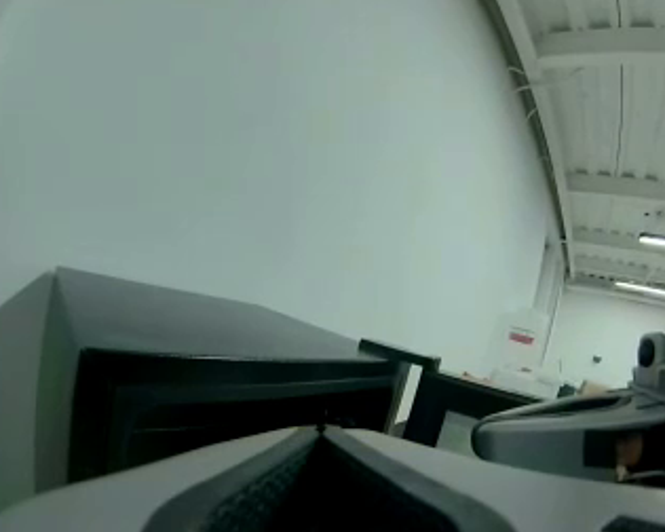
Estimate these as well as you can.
- Give me the range from the camera to the surface at (590, 104).
- The camera is 1.93 meters from the surface at (590, 104).
- Give the 3D distance separating the surface at (440, 68) and the surface at (414, 347).
- They're about 1.08 meters apart.
- How far off is the surface at (414, 347) from whoever took this picture?
- It's about 1.21 meters away.
- Is the camera more than 0.63 meters away from the surface at (431, 330)?
- Yep
